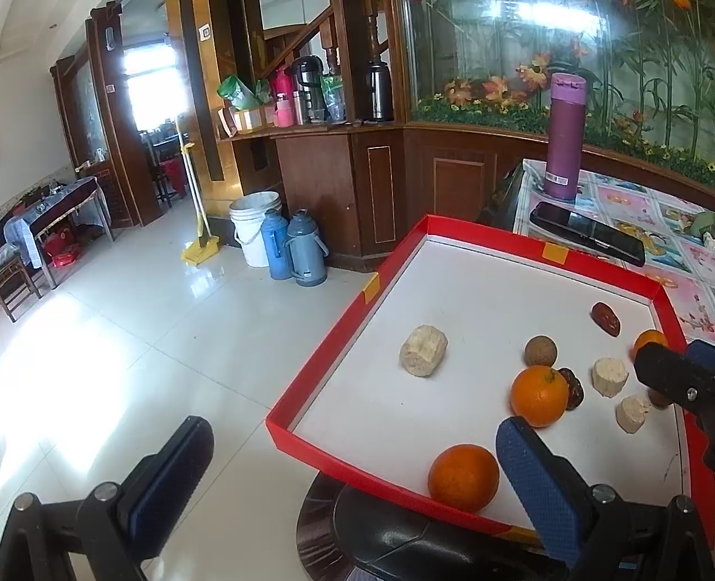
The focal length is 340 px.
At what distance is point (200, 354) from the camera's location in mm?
1366

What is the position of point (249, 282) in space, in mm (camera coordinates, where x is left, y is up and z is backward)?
(585, 51, -1801)

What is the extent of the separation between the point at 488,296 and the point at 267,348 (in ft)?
4.027

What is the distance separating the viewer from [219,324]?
1524mm

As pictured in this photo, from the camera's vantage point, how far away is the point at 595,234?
36.1cm

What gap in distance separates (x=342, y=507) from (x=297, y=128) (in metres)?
1.628

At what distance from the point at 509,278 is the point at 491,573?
24.0 cm

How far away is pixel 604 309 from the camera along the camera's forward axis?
229mm

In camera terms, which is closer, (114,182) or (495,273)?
(495,273)

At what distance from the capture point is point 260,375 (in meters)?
1.248

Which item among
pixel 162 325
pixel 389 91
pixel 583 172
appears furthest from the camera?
pixel 162 325

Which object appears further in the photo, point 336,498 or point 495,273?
point 495,273

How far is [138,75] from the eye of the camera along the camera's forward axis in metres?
2.602

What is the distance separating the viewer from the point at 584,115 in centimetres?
42.3

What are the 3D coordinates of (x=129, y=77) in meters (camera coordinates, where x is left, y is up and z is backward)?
(2.235, 2.200, -2.349)

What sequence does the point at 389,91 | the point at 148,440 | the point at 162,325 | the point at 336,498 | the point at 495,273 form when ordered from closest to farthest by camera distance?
the point at 336,498
the point at 495,273
the point at 148,440
the point at 389,91
the point at 162,325

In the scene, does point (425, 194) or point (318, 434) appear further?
point (425, 194)

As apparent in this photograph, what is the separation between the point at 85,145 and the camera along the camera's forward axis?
2991 millimetres

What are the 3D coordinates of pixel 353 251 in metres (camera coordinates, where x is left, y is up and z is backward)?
(0.018, 0.196, -1.715)

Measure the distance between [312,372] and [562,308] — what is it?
21.2cm

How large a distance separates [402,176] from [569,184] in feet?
3.649

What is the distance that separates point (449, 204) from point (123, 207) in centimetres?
324.6

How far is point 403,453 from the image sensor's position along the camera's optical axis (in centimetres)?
16.4
